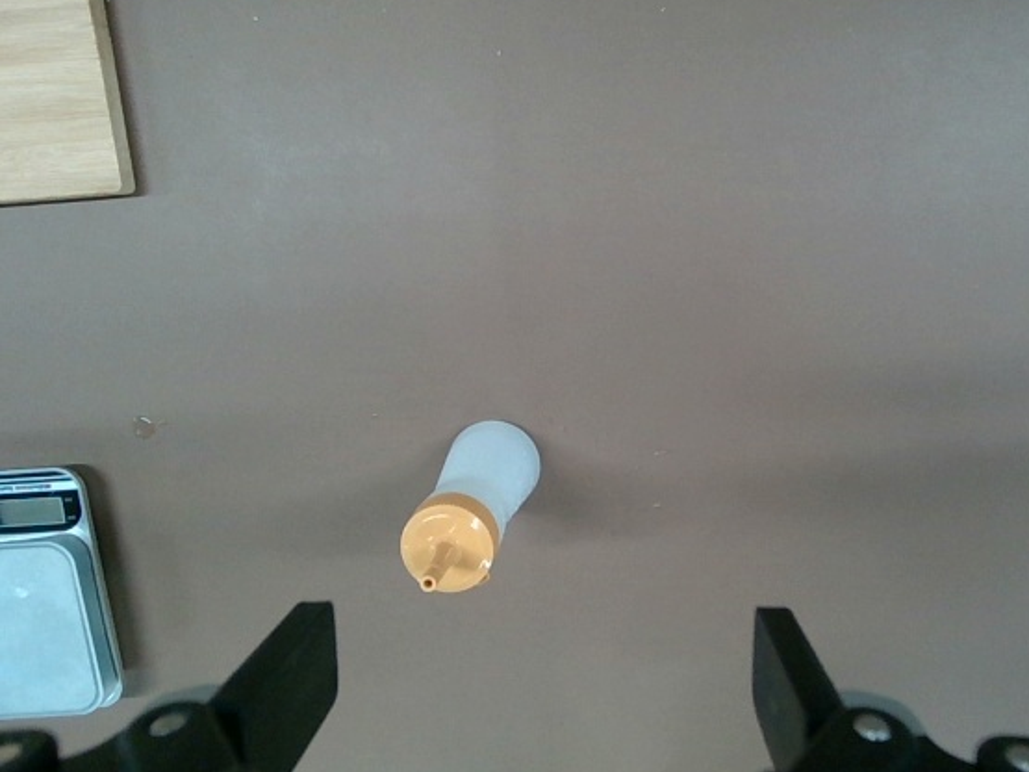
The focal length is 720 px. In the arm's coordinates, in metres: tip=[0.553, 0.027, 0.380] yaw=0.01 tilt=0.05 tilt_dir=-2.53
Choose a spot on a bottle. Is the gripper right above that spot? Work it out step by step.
Bottle: pixel (451, 539)
Where the gripper would land: (597, 368)
Offset right in the image ≈ -0.078 m
Offset up in the image ≈ -0.070 m
Image right, in the arm's axes = (cos(yaw), sin(yaw)) = (cos(0.01), sin(0.01)) = (1.000, 0.010)
Image up, in the arm's axes = (-sin(yaw), cos(yaw)) = (-0.010, 1.000)
Move = offset right · image right + offset up · image up = -0.078 · (1.000, 0.010) + (-0.070) · (-0.010, 1.000) = (-0.077, -0.071) m
Target = tip + move = (0.553, 0.027) + (-0.077, -0.071) = (0.476, -0.044) m
Distance to move = √((-0.077)² + (-0.071)²) = 0.105 m
Lined up (within 0.02 m)? 0.105 ≥ 0.02, so no
